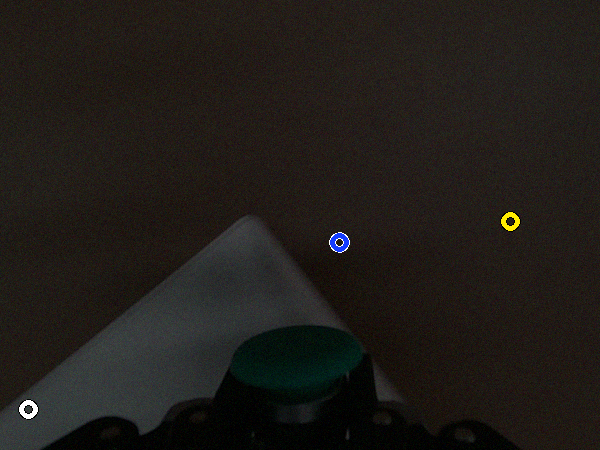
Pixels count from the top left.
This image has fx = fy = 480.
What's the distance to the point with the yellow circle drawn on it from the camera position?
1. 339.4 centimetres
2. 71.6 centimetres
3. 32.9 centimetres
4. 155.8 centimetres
3. 32.9 centimetres
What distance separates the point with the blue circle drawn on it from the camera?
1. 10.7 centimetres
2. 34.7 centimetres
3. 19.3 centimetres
2. 34.7 centimetres
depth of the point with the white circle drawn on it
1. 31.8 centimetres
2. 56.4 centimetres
1. 31.8 centimetres
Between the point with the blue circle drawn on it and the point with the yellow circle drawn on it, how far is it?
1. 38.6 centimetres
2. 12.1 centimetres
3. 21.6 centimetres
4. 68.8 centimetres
2. 12.1 centimetres
